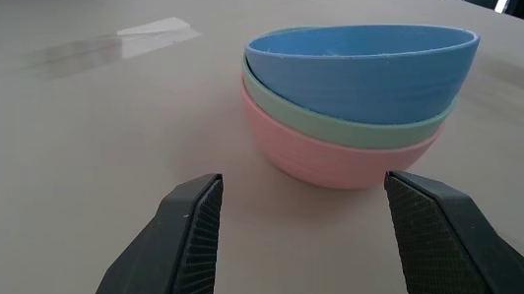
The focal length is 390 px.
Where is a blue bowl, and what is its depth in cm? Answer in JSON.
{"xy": [375, 74], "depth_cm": 18.4}
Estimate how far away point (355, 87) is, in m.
0.19
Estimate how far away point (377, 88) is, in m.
0.19
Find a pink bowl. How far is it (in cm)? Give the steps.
Pixel: (318, 162)
Endpoints: (250, 128), (414, 163)
Span in pixels = sqrt((414 - 250)^2 + (163 - 128)^2) = 168 px
Physical span: about 10.2 cm
Distance from the camera = focal length * physical span / span in pixels = 390 * 10.2 / 168 = 23.7 cm
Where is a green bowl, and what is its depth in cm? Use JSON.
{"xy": [321, 126], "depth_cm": 20.9}
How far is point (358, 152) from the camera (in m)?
0.21
